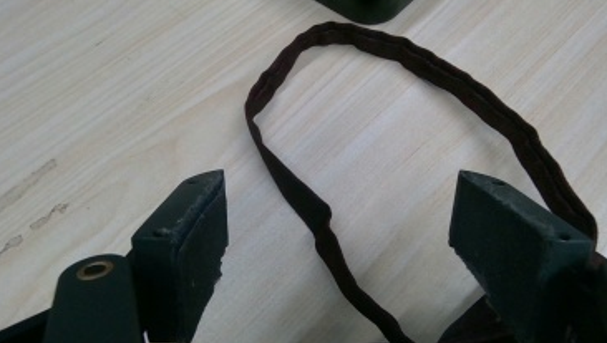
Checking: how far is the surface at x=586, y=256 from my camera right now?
Approximately 0.064 m
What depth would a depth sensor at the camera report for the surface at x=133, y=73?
Approximately 0.198 m
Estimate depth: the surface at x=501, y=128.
Approximately 0.161 m
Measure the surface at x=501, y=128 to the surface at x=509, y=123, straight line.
Approximately 0.004 m
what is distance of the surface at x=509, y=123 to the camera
Approximately 0.160 m
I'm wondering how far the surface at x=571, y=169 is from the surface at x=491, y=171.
Approximately 0.033 m
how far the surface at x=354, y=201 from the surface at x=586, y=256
Approximately 0.094 m
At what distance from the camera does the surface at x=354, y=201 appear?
Approximately 0.154 m
